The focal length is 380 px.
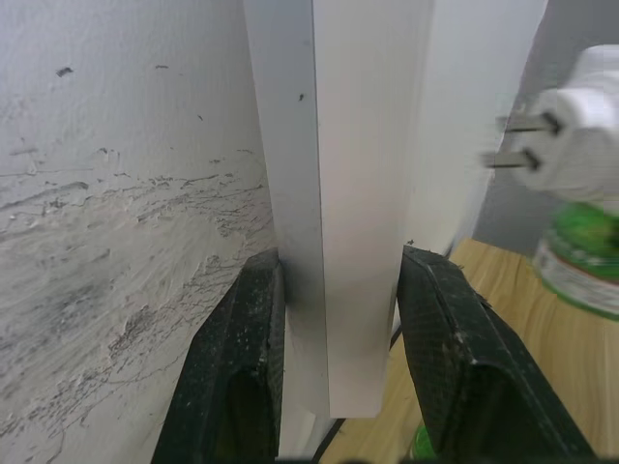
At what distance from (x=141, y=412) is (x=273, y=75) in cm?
13.7

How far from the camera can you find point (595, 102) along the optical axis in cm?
9.8

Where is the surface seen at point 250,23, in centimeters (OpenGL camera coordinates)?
(-1.0, 3.5, -6.5)

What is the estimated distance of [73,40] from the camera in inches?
3.49

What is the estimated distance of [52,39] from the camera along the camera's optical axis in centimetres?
8.5

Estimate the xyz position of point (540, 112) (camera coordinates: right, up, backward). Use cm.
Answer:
(6.7, 3.4, -10.9)

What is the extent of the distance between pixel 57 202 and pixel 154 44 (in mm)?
50

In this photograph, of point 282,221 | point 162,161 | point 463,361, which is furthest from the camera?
point 162,161

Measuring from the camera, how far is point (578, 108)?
0.323ft

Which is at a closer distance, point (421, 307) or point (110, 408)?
point (421, 307)

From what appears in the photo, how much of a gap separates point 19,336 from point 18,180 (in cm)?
4.3

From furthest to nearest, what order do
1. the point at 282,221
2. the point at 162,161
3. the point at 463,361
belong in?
the point at 162,161 > the point at 282,221 > the point at 463,361

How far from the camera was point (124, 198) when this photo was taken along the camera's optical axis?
0.367ft

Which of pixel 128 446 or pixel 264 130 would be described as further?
pixel 128 446

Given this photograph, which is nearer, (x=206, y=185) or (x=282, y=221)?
(x=282, y=221)

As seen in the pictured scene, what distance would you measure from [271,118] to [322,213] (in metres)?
0.021

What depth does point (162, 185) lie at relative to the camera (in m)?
0.121

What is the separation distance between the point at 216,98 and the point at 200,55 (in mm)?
14

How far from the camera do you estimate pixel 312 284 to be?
8.7cm

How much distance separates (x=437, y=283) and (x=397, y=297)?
0.068ft

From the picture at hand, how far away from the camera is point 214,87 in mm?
125

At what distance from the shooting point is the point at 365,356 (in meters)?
0.099

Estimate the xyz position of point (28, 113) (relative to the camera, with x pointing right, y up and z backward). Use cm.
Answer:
(-6.2, 2.6, -8.5)
